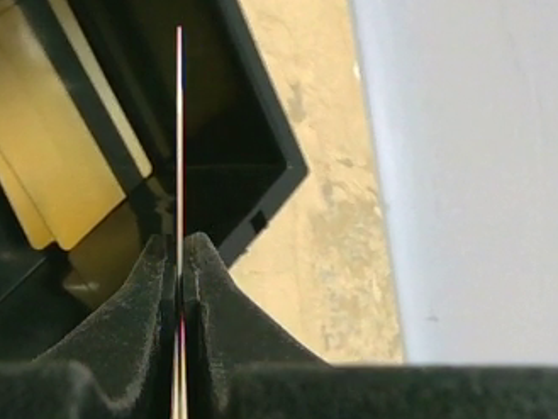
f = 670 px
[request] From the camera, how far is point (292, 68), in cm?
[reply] approx. 36.7 centimetres
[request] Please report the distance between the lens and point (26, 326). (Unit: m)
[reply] approx. 0.219 metres
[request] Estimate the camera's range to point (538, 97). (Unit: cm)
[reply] approx. 39.5 centimetres
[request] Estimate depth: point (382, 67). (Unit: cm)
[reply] approx. 44.0 centimetres
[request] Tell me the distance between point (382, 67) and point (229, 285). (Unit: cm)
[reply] approx. 35.5 centimetres
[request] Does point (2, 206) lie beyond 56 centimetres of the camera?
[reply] no
